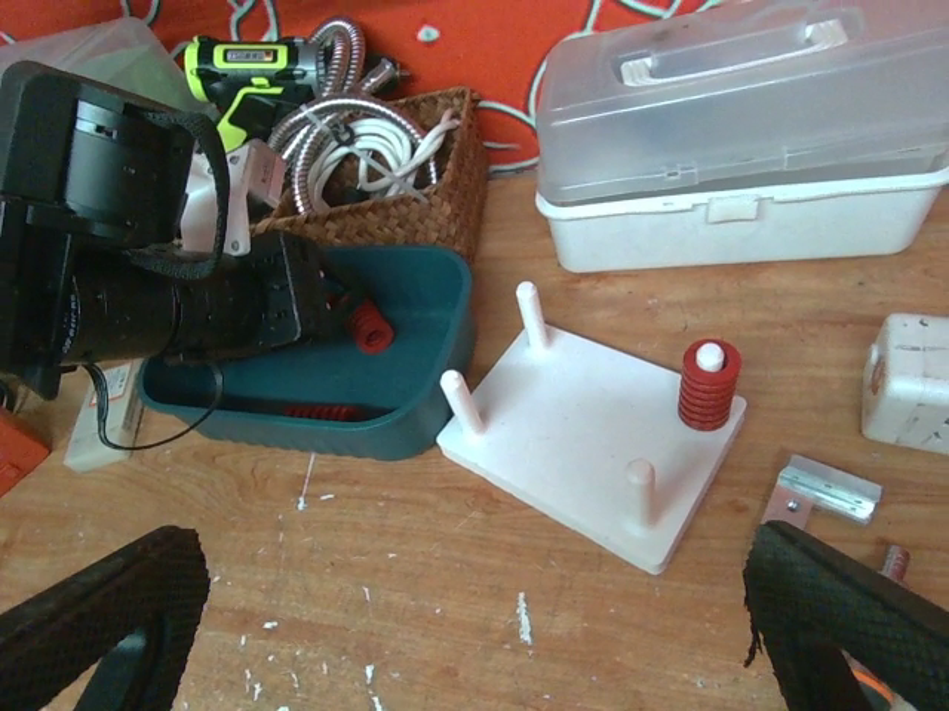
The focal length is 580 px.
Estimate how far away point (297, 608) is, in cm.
35.0
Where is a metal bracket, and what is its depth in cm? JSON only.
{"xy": [823, 489], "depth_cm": 30.3}
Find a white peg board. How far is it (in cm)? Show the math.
Pixel: (593, 445)
Endpoints: (501, 357), (716, 474)
Size in pixels = √((716 − 501)² + (474 − 357)²) = 245 px
True size ≈ 16.0 cm
Distance = focal length × true size ÷ size in pixels = 580 × 16.0 ÷ 245 = 37.9 cm
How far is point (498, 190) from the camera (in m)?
0.57
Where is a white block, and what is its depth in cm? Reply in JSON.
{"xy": [908, 382], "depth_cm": 28.7}
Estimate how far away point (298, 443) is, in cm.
38.1
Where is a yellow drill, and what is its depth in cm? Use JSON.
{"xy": [252, 67], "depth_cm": 51.3}
